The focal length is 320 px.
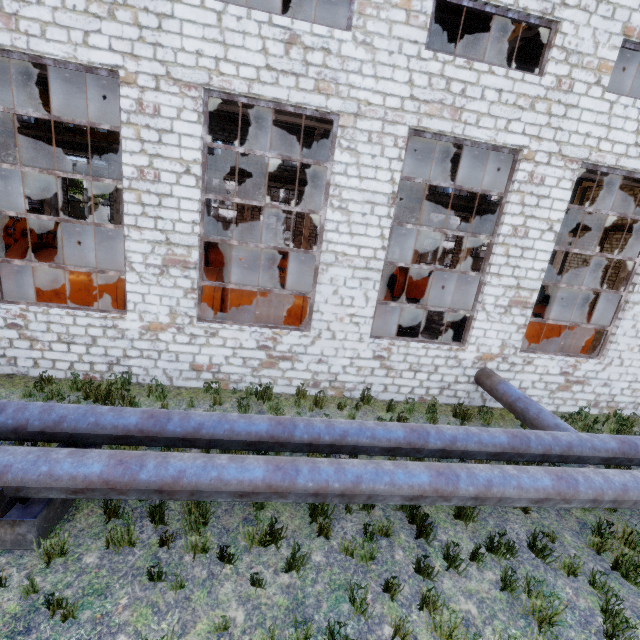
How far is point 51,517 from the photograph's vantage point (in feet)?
14.3

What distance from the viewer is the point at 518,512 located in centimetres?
590

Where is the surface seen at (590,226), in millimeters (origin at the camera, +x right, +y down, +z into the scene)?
(21661, -7487, 25625)

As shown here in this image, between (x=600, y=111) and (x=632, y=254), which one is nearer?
(x=600, y=111)

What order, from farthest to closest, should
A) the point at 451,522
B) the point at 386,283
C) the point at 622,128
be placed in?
the point at 386,283
the point at 622,128
the point at 451,522

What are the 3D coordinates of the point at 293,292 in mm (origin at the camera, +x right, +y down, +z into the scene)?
(-679, -705, 8203)

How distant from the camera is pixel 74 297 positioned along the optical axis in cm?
1024

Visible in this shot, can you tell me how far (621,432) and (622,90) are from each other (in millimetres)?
12631

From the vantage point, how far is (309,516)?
204 inches

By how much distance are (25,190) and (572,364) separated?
5425 cm

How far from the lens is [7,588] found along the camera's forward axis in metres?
3.74

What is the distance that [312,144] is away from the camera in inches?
928

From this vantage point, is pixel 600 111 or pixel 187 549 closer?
pixel 187 549

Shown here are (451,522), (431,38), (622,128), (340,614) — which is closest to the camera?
(340,614)

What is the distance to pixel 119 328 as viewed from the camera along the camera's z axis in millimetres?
7852

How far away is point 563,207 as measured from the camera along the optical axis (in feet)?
26.8

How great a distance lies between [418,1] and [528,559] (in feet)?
34.4

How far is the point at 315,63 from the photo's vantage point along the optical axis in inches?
263

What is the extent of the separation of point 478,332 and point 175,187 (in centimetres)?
852

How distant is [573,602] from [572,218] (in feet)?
102

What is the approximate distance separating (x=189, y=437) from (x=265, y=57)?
7.46 m

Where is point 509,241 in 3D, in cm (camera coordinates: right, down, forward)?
(490, -203, 827)

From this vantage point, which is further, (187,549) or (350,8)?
(350,8)
